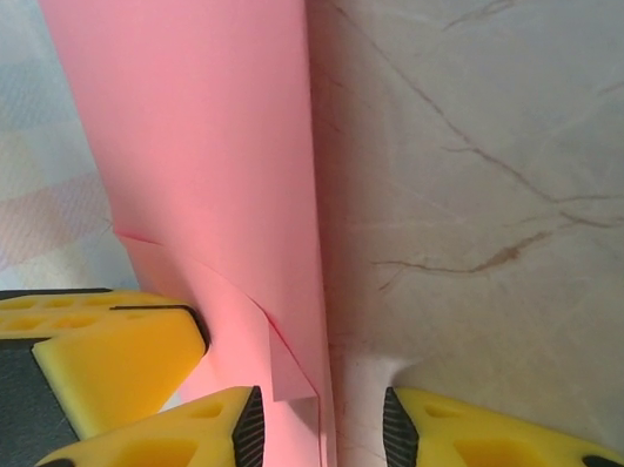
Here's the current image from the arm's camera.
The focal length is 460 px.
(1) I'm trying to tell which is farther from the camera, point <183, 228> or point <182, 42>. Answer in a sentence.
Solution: Point <183, 228>, it's more distant.
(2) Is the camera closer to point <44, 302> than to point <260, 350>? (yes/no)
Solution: No
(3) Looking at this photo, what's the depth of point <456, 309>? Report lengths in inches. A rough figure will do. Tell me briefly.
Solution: Depth: 3 inches.
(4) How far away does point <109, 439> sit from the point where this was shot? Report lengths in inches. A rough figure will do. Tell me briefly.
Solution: Roughly 3 inches from the viewpoint.
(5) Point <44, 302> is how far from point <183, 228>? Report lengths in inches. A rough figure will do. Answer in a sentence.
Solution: They're about 2 inches apart.
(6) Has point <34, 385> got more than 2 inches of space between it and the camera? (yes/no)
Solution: Yes
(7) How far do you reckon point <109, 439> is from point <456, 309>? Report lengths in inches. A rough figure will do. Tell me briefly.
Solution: Around 2 inches, point to point.
